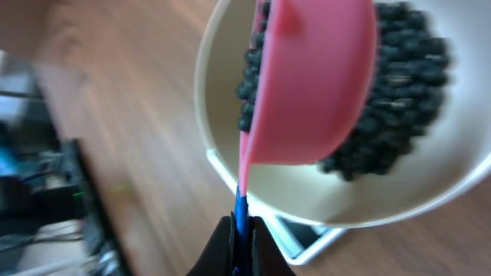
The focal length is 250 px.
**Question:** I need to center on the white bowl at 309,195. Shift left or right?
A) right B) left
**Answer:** A) right

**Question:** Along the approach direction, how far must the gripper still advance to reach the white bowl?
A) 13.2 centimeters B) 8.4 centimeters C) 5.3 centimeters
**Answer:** C) 5.3 centimeters

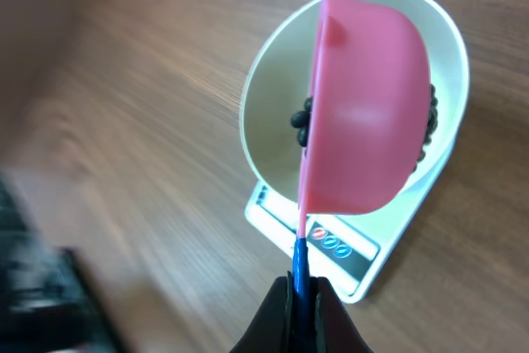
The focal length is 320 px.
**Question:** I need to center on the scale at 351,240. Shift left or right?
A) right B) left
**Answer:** A) right

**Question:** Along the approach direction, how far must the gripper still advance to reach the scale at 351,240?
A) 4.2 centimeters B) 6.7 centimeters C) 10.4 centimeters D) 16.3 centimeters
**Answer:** D) 16.3 centimeters

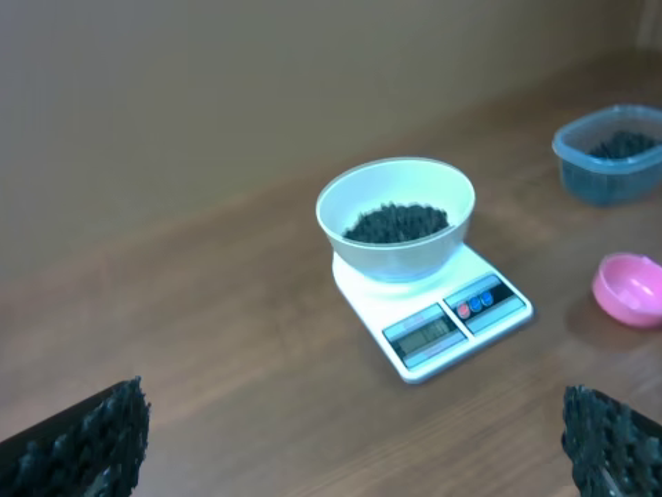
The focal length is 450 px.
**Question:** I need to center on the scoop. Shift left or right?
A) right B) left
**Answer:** A) right

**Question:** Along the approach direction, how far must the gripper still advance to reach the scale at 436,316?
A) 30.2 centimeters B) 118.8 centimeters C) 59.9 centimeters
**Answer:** A) 30.2 centimeters

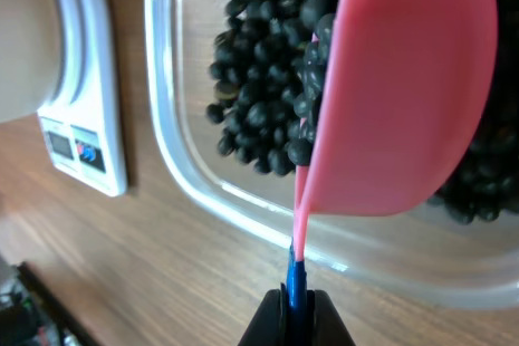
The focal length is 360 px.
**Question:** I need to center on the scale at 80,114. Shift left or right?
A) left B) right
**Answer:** A) left

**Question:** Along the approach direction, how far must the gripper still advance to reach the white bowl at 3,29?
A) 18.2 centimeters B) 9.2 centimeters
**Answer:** A) 18.2 centimeters

